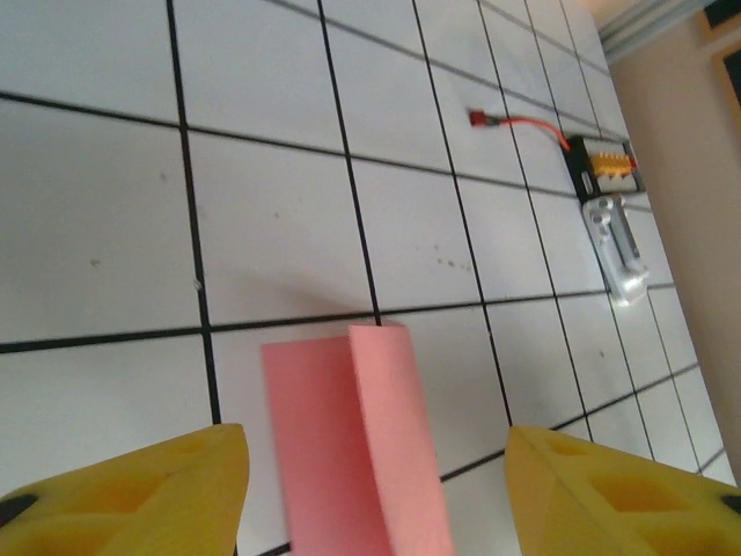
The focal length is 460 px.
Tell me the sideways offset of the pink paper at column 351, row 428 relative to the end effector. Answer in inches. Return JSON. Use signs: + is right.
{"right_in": -0.4}
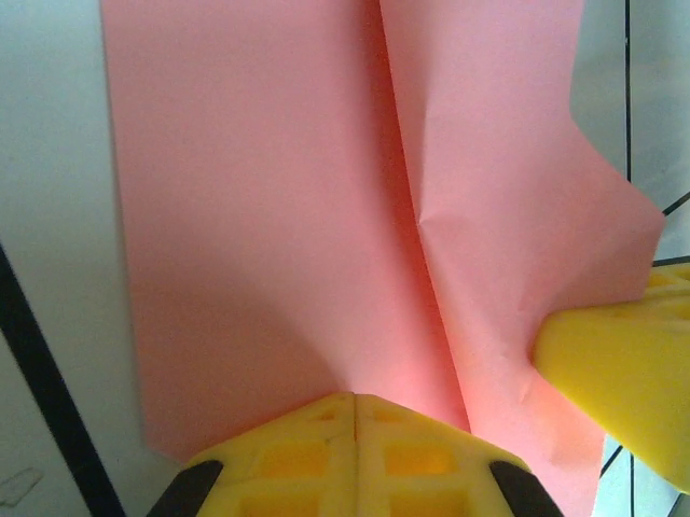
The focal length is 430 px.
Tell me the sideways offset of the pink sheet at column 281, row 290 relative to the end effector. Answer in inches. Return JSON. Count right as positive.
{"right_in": -0.5}
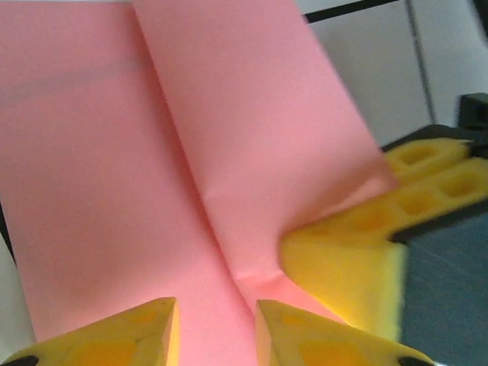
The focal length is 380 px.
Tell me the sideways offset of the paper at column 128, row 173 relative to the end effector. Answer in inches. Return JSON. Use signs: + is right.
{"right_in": -1.0}
